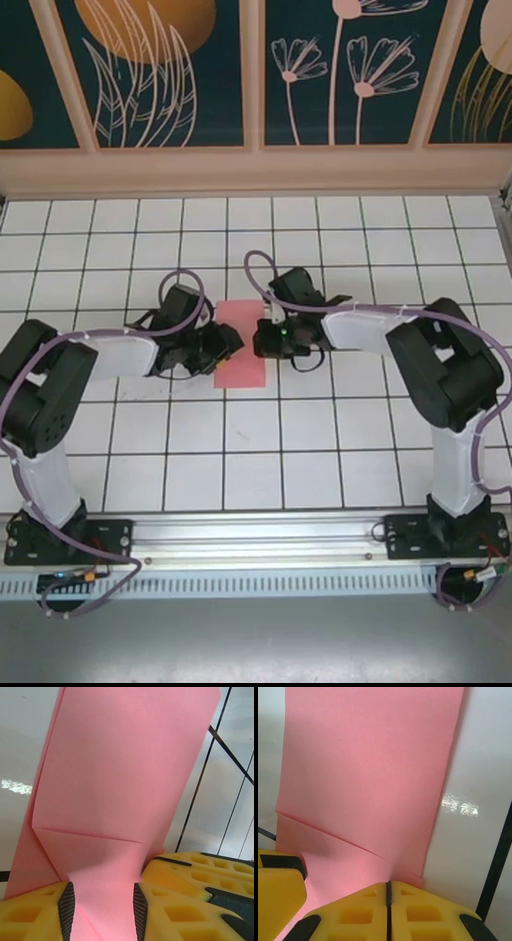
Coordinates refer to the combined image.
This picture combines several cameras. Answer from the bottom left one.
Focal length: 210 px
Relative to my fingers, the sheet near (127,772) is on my right.
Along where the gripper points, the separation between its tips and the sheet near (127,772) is 2.9cm.
